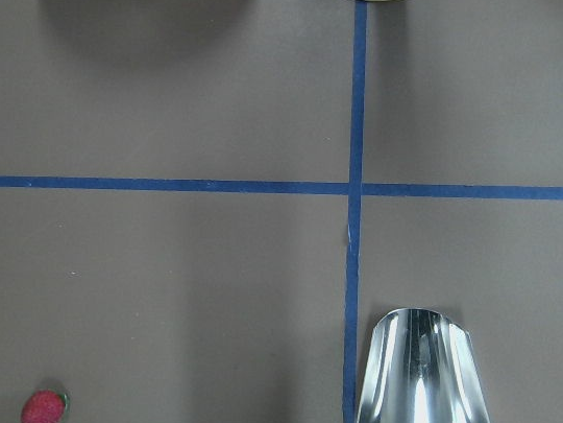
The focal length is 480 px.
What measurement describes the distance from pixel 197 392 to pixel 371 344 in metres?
0.150

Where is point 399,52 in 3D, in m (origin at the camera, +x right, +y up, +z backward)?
(0.097, 0.131, -0.400)

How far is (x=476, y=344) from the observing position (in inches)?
15.02

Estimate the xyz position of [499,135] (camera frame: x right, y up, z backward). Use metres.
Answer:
(0.173, 0.060, -0.388)

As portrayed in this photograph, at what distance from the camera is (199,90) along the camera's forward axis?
41.5 cm

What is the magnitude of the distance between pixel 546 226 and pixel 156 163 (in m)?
0.320

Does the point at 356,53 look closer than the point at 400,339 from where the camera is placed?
No

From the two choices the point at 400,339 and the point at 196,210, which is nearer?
the point at 400,339

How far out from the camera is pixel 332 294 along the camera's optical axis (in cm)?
39.4

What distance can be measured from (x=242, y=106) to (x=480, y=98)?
0.193 m

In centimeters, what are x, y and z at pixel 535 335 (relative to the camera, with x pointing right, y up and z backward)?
(19.5, -9.6, -37.7)

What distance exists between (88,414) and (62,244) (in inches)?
5.81

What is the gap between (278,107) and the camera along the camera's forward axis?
407mm

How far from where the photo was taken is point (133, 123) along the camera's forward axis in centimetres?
42.0

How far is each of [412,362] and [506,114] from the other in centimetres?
20.8

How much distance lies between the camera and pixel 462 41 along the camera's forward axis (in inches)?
15.58

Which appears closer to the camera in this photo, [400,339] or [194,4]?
[400,339]

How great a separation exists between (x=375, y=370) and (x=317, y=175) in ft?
0.522

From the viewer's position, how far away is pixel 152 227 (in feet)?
1.354

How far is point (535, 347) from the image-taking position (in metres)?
0.377

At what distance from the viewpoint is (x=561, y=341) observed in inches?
14.76
